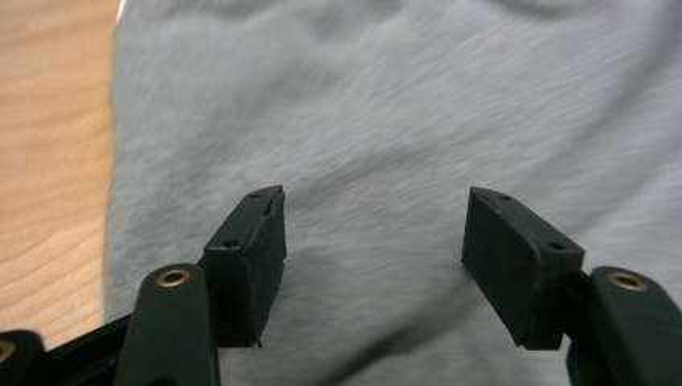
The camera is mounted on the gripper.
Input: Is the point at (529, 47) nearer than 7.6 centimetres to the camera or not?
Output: no
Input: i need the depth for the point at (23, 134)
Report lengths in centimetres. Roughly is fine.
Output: 16 centimetres
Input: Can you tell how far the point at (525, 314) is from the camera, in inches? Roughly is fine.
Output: 3 inches
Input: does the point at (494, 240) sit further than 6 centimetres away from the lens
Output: yes
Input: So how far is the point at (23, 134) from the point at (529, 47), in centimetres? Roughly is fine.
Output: 26 centimetres
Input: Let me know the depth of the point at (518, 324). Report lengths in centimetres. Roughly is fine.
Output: 7 centimetres
